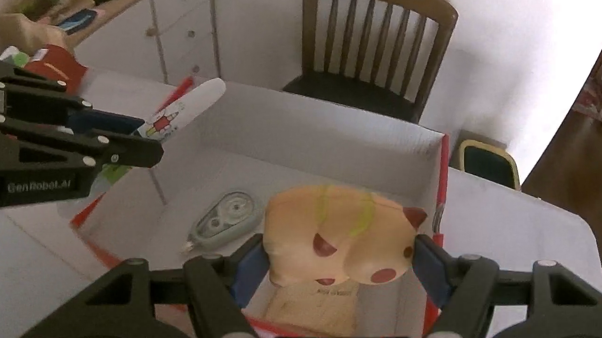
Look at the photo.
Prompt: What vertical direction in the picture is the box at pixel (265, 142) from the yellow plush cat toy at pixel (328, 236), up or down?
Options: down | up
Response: up

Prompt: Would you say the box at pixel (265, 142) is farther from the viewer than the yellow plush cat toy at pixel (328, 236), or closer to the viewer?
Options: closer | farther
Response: farther

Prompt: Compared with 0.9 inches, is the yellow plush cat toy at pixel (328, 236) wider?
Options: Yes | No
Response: Yes

